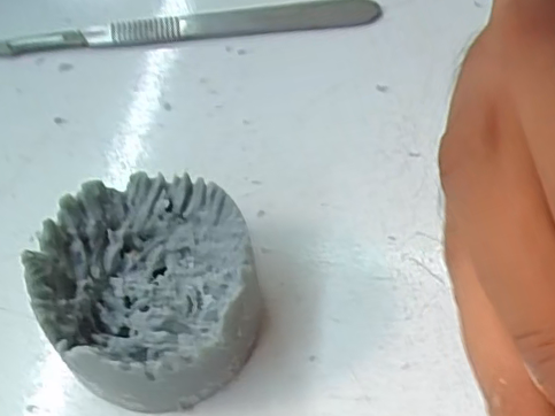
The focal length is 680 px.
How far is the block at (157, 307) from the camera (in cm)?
16.2
